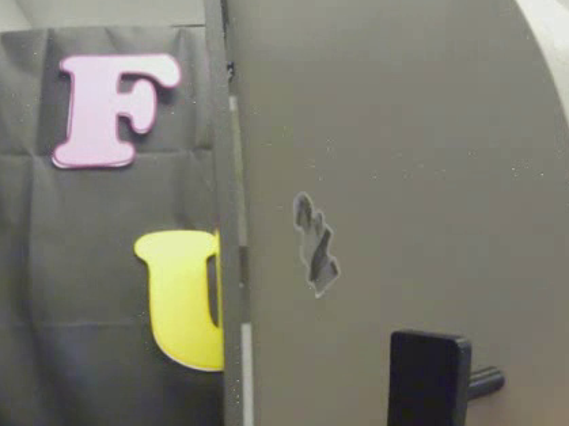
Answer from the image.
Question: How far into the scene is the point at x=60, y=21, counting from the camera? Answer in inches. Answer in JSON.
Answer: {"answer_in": 102}

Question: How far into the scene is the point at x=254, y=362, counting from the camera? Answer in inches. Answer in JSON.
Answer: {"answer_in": 12}

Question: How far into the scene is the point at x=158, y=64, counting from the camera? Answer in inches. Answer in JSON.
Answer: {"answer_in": 39}

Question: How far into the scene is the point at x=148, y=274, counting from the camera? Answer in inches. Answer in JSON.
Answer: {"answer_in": 32}

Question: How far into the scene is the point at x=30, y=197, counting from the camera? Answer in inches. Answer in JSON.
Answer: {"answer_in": 30}

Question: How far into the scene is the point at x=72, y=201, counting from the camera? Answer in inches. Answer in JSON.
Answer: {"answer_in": 32}

